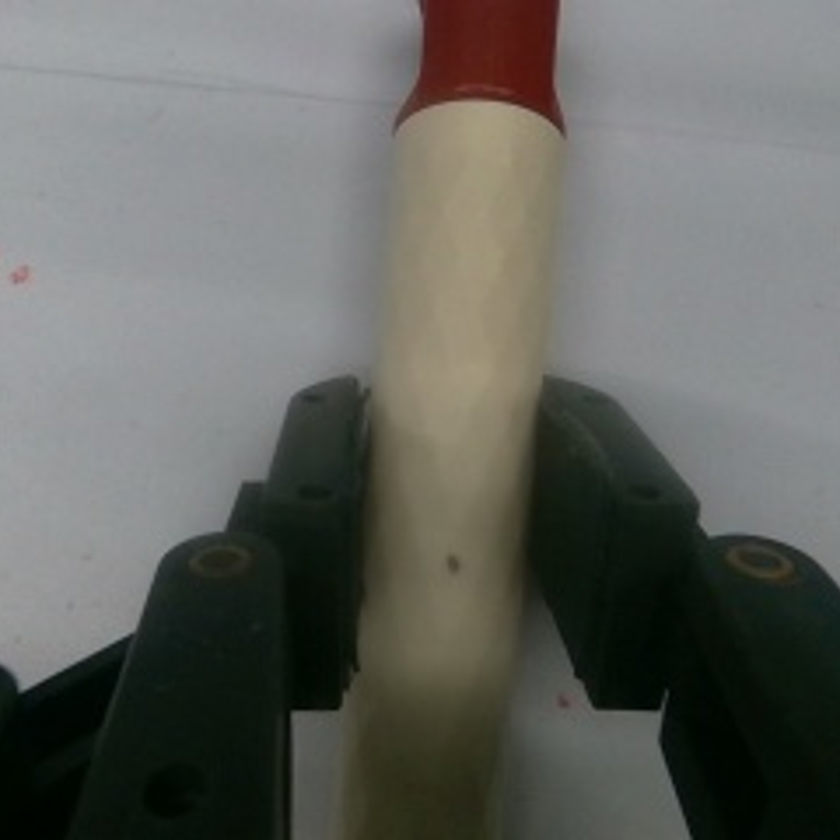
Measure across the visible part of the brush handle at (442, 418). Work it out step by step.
True span ≈ 1.9 cm
Edges: (368, 412), (532, 427)
Span in pixels = √((532 − 368)² + (427 − 412)²) = 165 px
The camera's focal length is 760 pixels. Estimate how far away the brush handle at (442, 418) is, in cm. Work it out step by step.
Distance from the camera = focal length × true span / span in pixels = 760 × 1.9 / 165 = 8.8 cm
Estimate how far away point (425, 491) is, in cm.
8.5
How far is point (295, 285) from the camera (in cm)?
11.6
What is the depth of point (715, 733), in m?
0.065
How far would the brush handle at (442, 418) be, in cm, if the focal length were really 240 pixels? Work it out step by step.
Distance from the camera = focal length × true span / span in pixels = 240 × 1.9 / 165 = 2.8 cm
